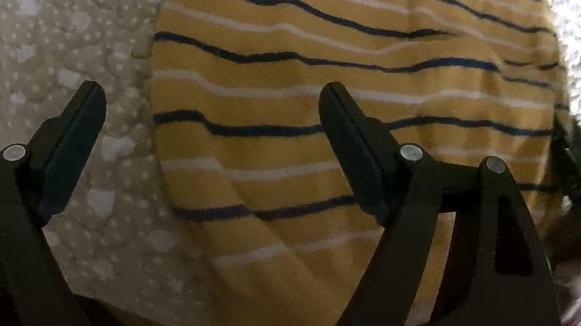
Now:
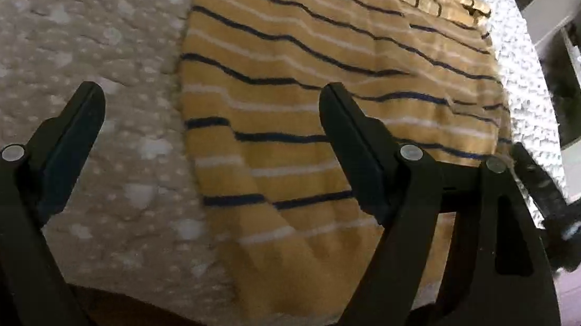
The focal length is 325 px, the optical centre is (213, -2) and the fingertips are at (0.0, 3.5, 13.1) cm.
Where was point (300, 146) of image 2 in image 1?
[299, 140]
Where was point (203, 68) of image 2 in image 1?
[176, 48]
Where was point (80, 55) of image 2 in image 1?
[44, 47]
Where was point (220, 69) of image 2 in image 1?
[199, 47]
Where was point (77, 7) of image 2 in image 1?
out of view
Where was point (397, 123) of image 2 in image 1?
[437, 98]
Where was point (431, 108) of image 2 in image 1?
[477, 75]
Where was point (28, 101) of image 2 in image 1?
out of view
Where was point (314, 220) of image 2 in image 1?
[315, 232]
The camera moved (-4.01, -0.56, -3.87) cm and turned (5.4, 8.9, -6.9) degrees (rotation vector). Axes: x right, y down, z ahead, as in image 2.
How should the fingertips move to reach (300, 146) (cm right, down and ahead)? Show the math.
In image 1: (299, 140)
Lens distortion: significant, but it mostly cancels in the depth
Without the rotation = (299, 140) rotated by (-5.4, -8.9, 6.9) degrees = (230, 181)
Disparity in x = 230 − 300 = -70 px
Pixels from centre = 230 − 213 = 17 px
Depth = (focal length × move right − pixels from centre × move ahead) / disparity = (325 × (-4.01) − 17 × (-3.87)) / (-70) = (-1303.25 − (-65.79)) / (-70) = -1237.46 / (-70) = 17.7 cm
Right of the camera ≈ 5.2 cm
Down from the camera ≈ 9.1 cm
Offset = (right, down, depth) − fingertips = (5.2, 9.1, 17.7) − (0.0, 3.5, 13.1) = (5.2, 5.6, 4.6) cm
Is that point where the fingertips would close? no
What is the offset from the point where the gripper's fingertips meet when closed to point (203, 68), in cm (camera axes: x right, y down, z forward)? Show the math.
In image 1: (176, 48)
Lens distortion: small
Without the rotation = (176, 48) rotated by (-5.4, -8.9, 6.9) degrees = (114, 74)
Disparity in x = 114 − 203 = -89 px
Pixels from centre = 114 − 213 = -99 px
Depth = (focal length × move right − pixels from centre × move ahead) / disparity = (325 × (-4.01) − (-99) × (-3.87)) / (-89) = (-1303.25 − 383.13) / (-89) = -1686.38 / (-89) = 18.9 cm
Right of the camera = (x − centre x) × depth / focal length = (203 − 213) × 18.9 / 325 = -0.6 cm
Down from the camera = (y − centre y) × depth / focal length = (68 − (-2)) × 18.9 / 325 = 4.1 cm
Offset = (right, down, depth) − fingertips = (-0.6, 4.1, 18.9) − (0.0, 3.5, 13.1) = (-0.6, 0.6, 5.8) cm
Is that point where the fingertips would close? no
